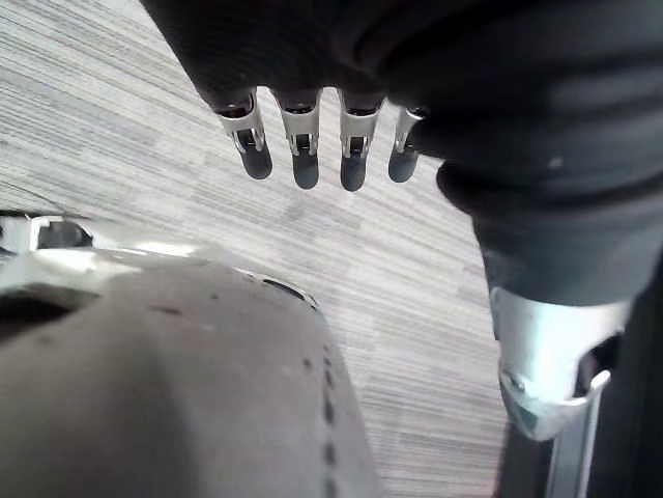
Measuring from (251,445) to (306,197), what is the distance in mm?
543

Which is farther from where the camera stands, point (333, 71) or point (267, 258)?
point (267, 258)

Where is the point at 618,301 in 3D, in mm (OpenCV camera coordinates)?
(59, 9, 67)

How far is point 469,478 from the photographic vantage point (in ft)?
2.445

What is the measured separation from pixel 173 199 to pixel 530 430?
0.565m

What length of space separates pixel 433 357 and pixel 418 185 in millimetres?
398

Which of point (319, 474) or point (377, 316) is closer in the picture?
point (319, 474)

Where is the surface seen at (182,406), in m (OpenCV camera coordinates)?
(-0.051, 0.048, 0.101)

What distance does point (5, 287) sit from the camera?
147mm

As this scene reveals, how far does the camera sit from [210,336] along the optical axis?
13.7 cm

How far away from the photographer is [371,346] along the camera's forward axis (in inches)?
26.01

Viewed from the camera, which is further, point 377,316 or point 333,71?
point 377,316

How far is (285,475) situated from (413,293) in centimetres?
62.5

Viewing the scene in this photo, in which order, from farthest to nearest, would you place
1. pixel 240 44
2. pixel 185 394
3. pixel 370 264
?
1. pixel 370 264
2. pixel 185 394
3. pixel 240 44

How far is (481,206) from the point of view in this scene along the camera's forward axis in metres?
0.067

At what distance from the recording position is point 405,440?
0.684 meters

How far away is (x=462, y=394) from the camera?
0.748 metres

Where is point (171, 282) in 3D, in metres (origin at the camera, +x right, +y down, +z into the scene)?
(-0.091, 0.013, 0.167)

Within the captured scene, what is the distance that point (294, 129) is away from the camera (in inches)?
5.89

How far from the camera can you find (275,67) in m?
0.084

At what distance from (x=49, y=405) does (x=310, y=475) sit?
0.087 meters

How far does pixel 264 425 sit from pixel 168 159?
53.2 cm

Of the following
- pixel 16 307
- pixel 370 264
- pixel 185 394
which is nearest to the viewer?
pixel 185 394
